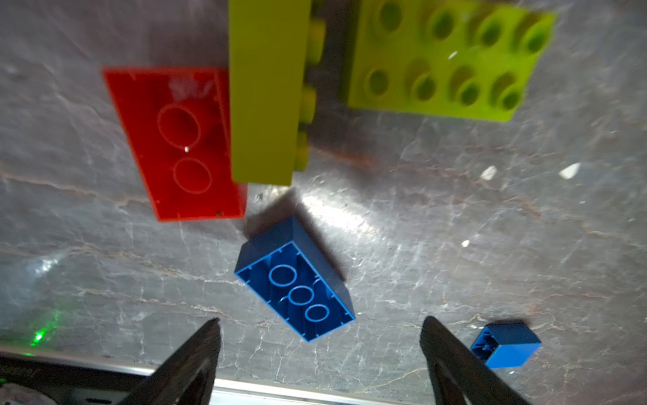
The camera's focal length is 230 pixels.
If an editor dragged the two together until they overlapped, respecting occlusion by depth, which of the blue brick at x=284, y=267 or the green brick at x=441, y=58 would get covered? -> The blue brick
If the green brick at x=441, y=58 were pushed straight away from the blue brick at x=284, y=267, which way would it move from the camera's view, right or left? -> Right
With fake shallow focus locked on the nearest part of the scene, which of the blue brick at x=284, y=267 or the green brick at x=441, y=58 would look softer? -> The blue brick
If this image loads line by line from the bottom up, which of the green brick at x=441, y=58 or the blue brick at x=284, y=267 appears on screen first? -> The blue brick
In the horizontal range covered by the green brick at x=441, y=58 and the blue brick at x=284, y=267, is the green brick at x=441, y=58 at the left or right end? -> Right
